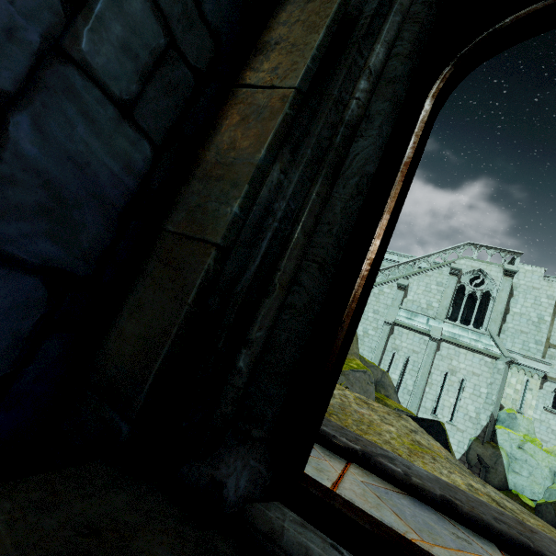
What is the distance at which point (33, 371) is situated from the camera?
3.18 ft

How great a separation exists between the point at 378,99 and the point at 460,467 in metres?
5.25

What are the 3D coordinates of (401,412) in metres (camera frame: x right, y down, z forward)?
(4.67, 5.11, 11.19)

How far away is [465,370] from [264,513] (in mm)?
22994

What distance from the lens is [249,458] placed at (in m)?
0.94

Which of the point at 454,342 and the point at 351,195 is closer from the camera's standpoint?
the point at 351,195

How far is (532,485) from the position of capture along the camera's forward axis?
1550cm

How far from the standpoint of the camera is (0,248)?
804 mm

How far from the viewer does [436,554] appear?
1.57 metres

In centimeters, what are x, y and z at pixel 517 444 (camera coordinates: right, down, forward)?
(1392, 967, 1716)

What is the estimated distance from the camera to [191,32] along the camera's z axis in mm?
1130

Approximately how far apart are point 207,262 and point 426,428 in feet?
27.0

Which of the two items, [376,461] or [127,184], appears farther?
[376,461]

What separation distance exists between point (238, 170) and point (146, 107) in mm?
382

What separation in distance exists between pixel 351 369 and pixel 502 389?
14.8 m

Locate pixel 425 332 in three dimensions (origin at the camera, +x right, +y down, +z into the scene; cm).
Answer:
(1036, 384, 2084)

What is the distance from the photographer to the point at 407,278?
23.6 meters

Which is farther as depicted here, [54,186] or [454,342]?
[454,342]

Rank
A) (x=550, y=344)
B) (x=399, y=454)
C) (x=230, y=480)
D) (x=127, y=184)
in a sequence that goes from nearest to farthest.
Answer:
1. (x=230, y=480)
2. (x=127, y=184)
3. (x=399, y=454)
4. (x=550, y=344)

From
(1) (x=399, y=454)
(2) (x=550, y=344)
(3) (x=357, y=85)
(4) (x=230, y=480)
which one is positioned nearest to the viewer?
(4) (x=230, y=480)

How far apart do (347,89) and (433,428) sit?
27.0 ft

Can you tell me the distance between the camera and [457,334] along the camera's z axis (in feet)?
67.0

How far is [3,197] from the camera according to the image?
783 mm
